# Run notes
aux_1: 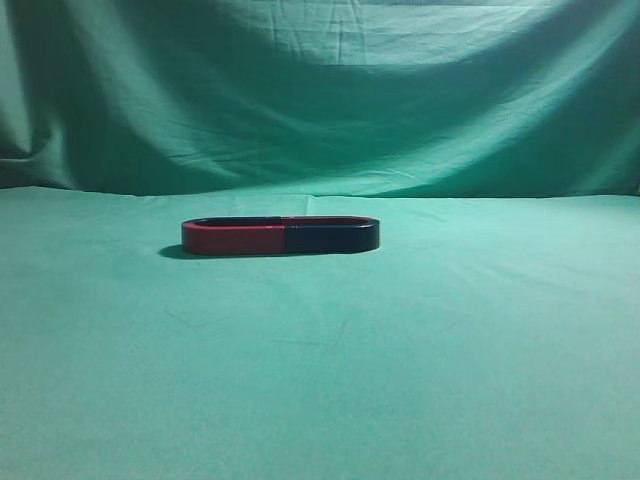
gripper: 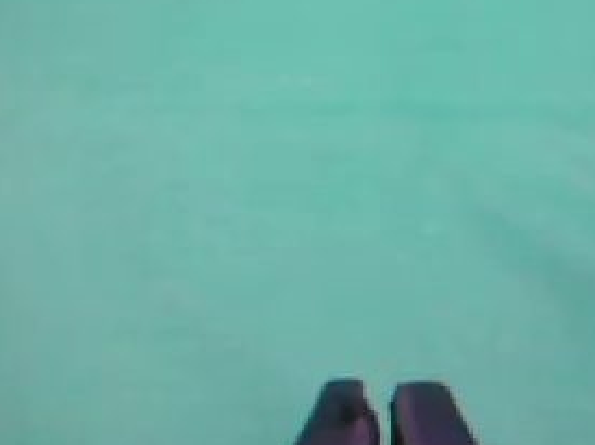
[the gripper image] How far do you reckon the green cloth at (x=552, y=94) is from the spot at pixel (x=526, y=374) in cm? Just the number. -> 12.8
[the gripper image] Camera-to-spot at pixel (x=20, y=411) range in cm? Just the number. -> 30.0
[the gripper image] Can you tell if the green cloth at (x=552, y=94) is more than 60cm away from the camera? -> No
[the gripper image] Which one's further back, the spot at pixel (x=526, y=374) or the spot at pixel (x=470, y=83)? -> spot at pixel (x=470, y=83)
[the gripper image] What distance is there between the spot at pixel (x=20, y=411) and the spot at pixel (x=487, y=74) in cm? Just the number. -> 20.1
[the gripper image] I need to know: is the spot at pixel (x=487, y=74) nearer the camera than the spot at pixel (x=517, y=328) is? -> No
